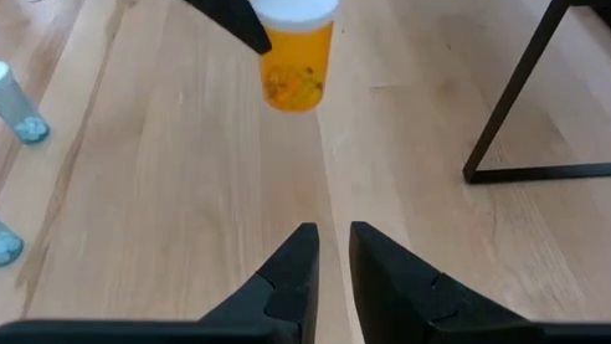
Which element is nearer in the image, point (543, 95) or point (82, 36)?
point (543, 95)

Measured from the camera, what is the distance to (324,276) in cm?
24.8

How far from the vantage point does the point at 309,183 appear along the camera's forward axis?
11.38 inches

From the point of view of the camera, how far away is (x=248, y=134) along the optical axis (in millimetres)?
315

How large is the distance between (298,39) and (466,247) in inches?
6.62

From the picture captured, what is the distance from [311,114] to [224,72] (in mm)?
94

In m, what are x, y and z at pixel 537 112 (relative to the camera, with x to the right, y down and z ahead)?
(0.189, -0.049, 0.332)

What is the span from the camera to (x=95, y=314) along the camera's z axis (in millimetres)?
231

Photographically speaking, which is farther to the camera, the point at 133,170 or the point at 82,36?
the point at 82,36

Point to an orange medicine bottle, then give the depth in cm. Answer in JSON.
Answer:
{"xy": [294, 47], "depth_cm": 20.2}

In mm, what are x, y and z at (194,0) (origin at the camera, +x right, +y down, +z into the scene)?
(-56, -86, 198)

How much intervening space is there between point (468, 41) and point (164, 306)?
35.0 cm

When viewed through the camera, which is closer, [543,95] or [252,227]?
[252,227]

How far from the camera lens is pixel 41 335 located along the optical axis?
34mm

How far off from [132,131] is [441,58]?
0.914 feet

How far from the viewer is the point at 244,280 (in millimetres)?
246

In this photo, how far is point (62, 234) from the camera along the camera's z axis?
26.2cm

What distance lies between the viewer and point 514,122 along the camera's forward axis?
1.068ft
